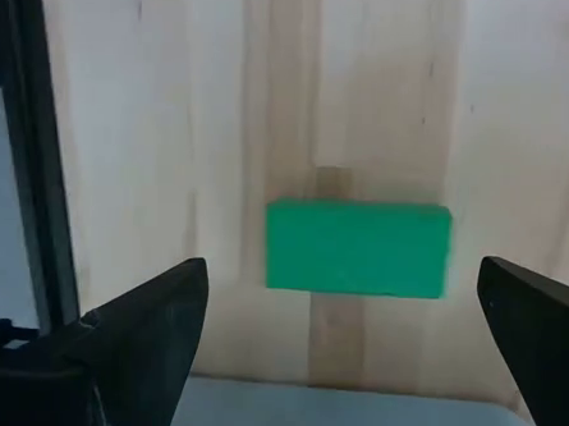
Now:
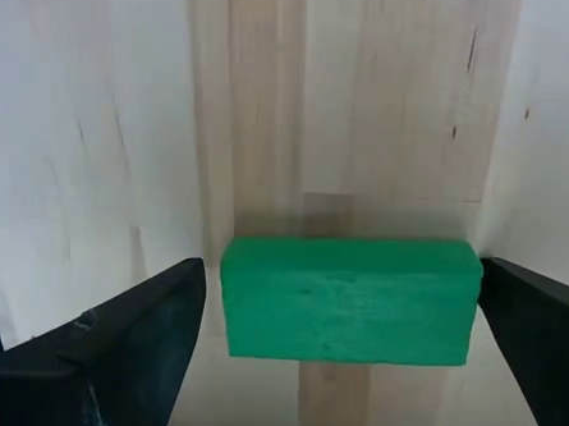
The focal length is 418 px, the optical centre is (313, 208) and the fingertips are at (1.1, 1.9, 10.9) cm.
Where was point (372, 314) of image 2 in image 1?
[374, 257]
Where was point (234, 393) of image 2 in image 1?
[258, 331]
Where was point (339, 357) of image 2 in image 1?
[349, 289]
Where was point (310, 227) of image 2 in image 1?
[320, 191]
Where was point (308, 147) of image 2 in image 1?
[322, 132]
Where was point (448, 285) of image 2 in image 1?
[428, 238]
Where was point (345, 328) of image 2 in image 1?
[354, 267]
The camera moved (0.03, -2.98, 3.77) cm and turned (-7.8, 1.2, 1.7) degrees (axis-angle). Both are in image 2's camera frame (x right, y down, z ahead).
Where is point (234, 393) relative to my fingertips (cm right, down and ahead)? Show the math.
Same point in image 1: (258, 331)
Lens distortion: small
With the camera's turn undone = (258, 331) rotated by (7.8, -1.2, -1.7) degrees = (254, 273)
Parallax in y = 273 - 393 = -120 px
Pixels from centre = 273 - 208 = 65 px
Depth = (focal length * move down - pixels from centre * move ahead) / parallax = (418 * (-2.98) - 65 * 3.77) / (-120) = (-1245.64 - 245.05) / (-120) = -1490.69 / (-120) = 12.4 cm
Right of the camera = (x - centre x) * depth / focal length = (234 - 313) * 12.4 / 418 = -2.3 cm
Down from the camera = (y - centre y) * depth / focal length = (393 - 208) * 12.4 / 418 = 5.5 cm
Offset = (right, down, depth) - fingertips = (-2.3, 5.5, 12.4) - (1.1, 1.9, 10.9) = (-3.4, 3.6, 1.5) cm
Between the fingers? no
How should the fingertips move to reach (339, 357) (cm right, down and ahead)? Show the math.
Same point in image 1: (349, 289)
Lens distortion: small
With the camera's turn undone = (349, 289) rotated by (7.8, -1.2, -1.7) degrees = (341, 230)
Parallax in y = 230 - 357 = -127 px
Pixels from centre = 230 - 208 = 22 px
Depth = (focal length * move down - pixels from centre * move ahead) / parallax = (418 * (-2.98) - 22 * 3.77) / (-127) = (-1245.64 - 82.94) / (-127) = -1328.58 / (-127) = 10.5 cm
Right of the camera = (x - centre x) * depth / focal length = (339 - 313) * 10.5 / 418 = 0.7 cm
Down from the camera = (y - centre y) * depth / focal length = (357 - 208) * 10.5 / 418 = 3.7 cm
Offset = (right, down, depth) - fingertips = (0.7, 3.7, 10.5) - (1.1, 1.9, 10.9) = (-0.4, 1.8, -0.4) cm
Between the fingers? maybe
